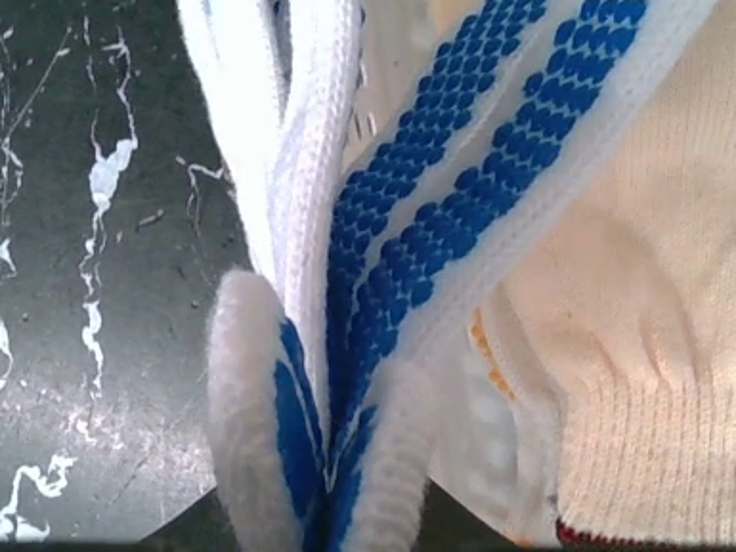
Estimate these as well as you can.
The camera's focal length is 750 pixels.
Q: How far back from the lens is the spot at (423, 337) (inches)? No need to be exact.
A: 4in
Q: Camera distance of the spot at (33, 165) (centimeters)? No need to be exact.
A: 26cm
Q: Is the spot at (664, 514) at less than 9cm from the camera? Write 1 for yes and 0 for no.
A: 0
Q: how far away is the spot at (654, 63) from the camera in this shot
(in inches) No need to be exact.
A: 4in
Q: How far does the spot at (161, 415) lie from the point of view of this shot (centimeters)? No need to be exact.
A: 28cm
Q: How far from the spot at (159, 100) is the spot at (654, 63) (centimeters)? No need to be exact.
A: 19cm
